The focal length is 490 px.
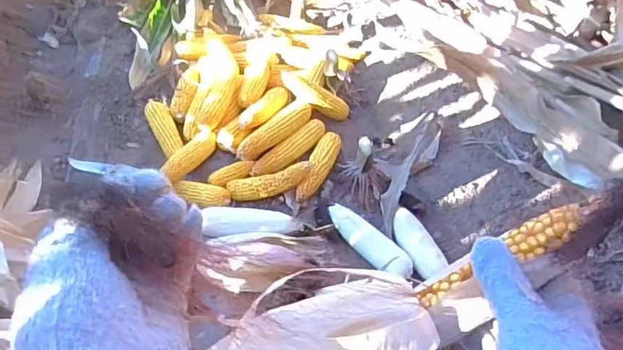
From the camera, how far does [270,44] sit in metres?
1.31

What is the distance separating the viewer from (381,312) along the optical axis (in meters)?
0.36

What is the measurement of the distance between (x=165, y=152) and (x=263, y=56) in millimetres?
388

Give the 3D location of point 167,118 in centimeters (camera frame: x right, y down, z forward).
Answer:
(-32.6, -12.9, 112.1)

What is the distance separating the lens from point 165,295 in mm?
312

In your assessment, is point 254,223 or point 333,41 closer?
point 254,223

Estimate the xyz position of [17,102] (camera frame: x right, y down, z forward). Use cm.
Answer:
(-73.4, -18.2, 124.4)

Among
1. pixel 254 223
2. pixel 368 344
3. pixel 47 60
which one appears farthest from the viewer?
pixel 47 60

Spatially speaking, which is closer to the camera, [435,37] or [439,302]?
[439,302]

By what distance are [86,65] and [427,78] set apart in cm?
88.2

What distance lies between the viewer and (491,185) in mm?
1021

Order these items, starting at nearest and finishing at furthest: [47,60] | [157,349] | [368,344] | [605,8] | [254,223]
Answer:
[157,349]
[368,344]
[254,223]
[605,8]
[47,60]

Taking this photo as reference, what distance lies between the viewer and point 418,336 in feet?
1.13

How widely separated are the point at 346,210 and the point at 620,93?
1.949ft

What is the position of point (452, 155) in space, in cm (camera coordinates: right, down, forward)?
(31.2, -4.3, 108.6)

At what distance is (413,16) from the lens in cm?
127.9

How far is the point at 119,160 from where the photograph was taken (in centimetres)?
110.5

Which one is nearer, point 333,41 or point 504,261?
point 504,261

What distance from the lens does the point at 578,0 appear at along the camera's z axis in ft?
4.07

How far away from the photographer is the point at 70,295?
24.6 cm

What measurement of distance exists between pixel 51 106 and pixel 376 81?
2.627ft

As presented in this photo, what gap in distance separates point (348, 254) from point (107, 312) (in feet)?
2.37

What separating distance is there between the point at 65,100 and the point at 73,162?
0.663ft
